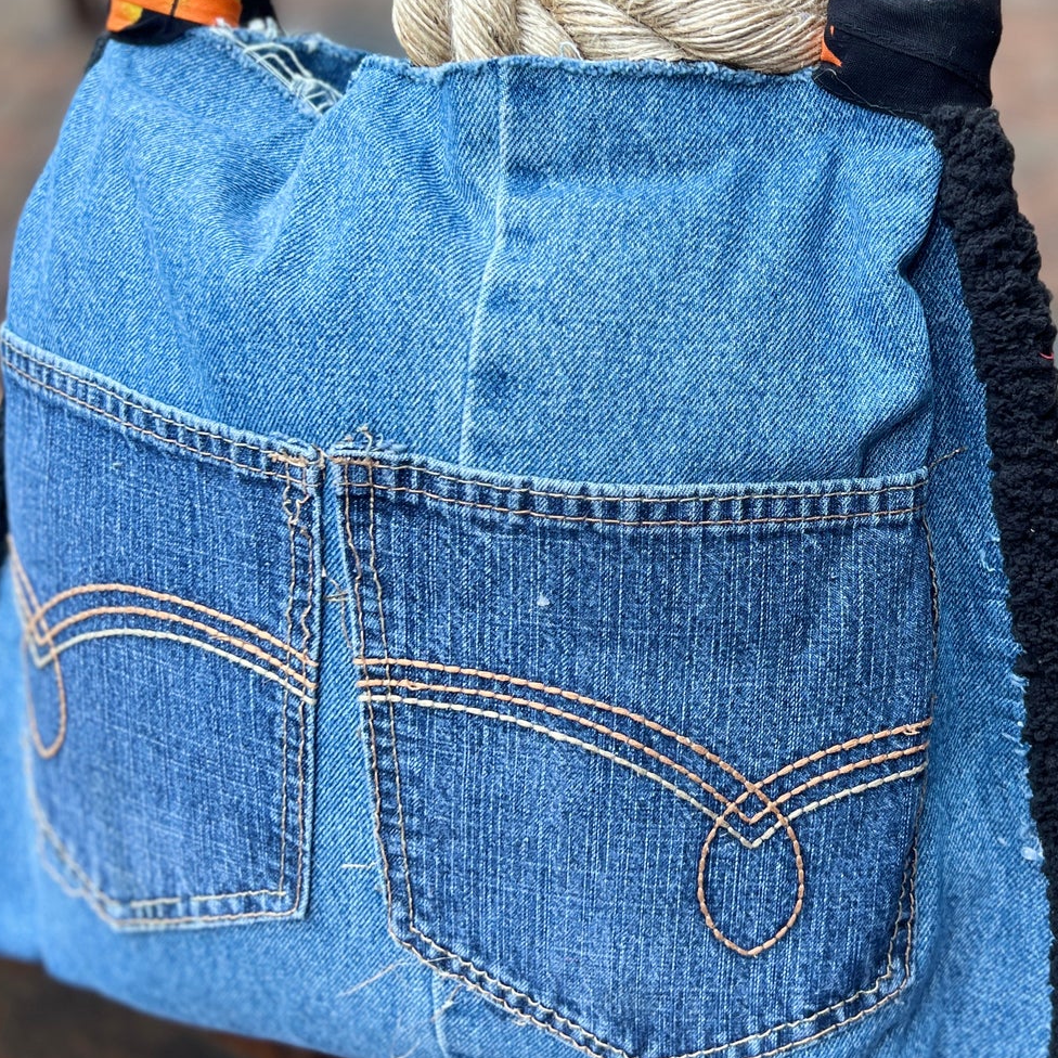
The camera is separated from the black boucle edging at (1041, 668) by 59 cm.
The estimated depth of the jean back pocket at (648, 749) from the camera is 58 cm.
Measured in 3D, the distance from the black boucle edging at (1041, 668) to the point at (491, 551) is 15 cm.
